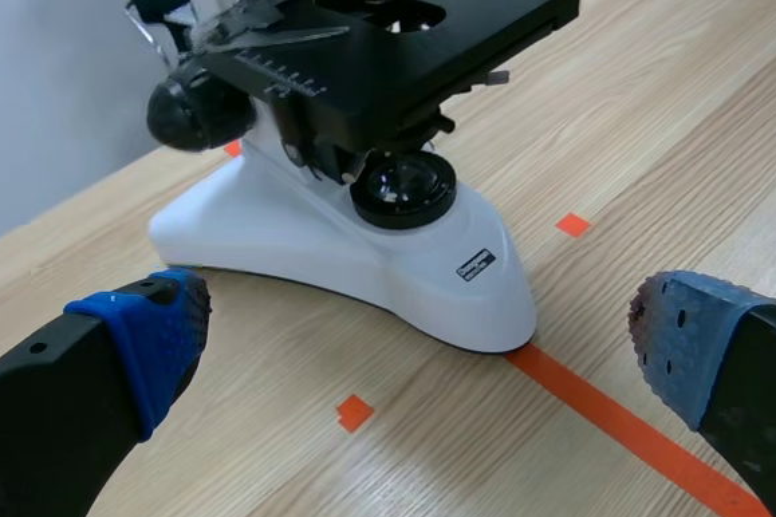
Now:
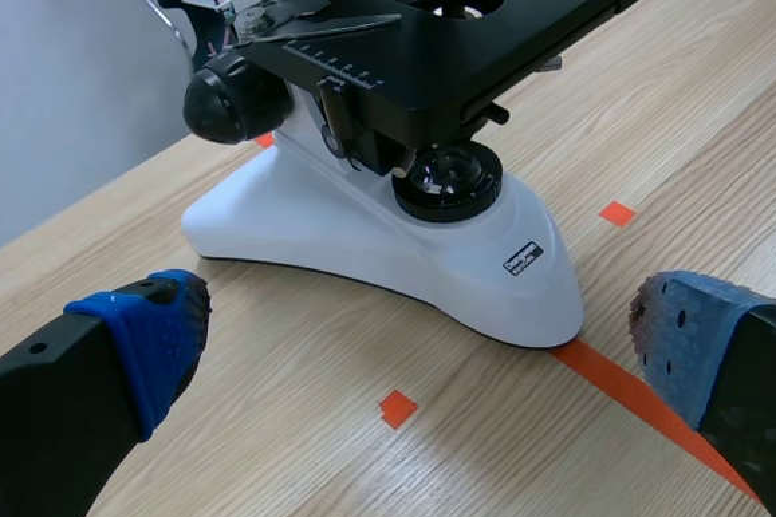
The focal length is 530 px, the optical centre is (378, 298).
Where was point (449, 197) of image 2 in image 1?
[404, 204]
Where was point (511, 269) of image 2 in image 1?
[464, 275]
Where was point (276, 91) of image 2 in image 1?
[239, 102]
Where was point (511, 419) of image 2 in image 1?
[464, 423]
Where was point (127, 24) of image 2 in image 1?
[109, 39]
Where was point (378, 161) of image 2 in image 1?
[338, 170]
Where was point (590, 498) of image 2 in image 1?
[538, 499]
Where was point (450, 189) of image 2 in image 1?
[405, 197]
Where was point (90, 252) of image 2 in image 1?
[58, 259]
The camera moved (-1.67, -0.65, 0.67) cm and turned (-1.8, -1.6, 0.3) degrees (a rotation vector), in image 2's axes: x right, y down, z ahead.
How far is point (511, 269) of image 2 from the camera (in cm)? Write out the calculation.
In image 1: (464, 275)
Lens distortion: small
With the camera's turn undone = (464, 275) rotated by (1.8, 1.6, -0.3) degrees = (479, 258)
Parallax in x = 479 - 511 = -32 px
Pixels from centre = 479 - 378 = 101 px
Depth = (focal length * move right - pixels from centre * move ahead) / parallax = (530 * (-1.67) - 101 * 0.67) / (-32) = (-885.1 - 67.67) / (-32) = -952.77 / (-32) = 29.8 cm
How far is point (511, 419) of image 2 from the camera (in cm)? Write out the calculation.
In image 1: (464, 423)
Lens distortion: small
With the camera's turn undone = (464, 423) rotated by (1.8, 1.6, -0.3) degrees = (479, 406)
Parallax in x = 479 - 511 = -32 px
Pixels from centre = 479 - 378 = 101 px
Depth = (focal length * move right - pixels from centre * move ahead) / parallax = (530 * (-1.67) - 101 * 0.67) / (-32) = (-885.1 - 67.67) / (-32) = -952.77 / (-32) = 29.8 cm
